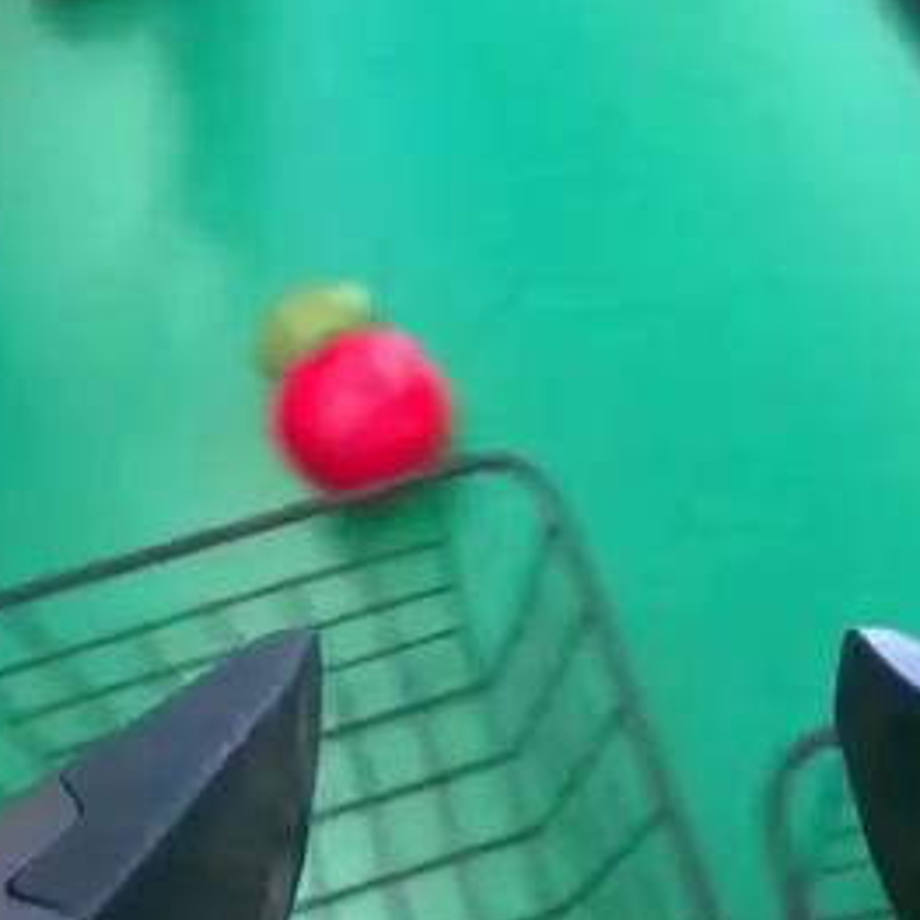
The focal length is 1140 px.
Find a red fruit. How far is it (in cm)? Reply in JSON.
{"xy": [362, 400], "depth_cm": 41.3}
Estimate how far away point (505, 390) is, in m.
0.483
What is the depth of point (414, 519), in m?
0.458
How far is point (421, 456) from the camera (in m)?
0.425
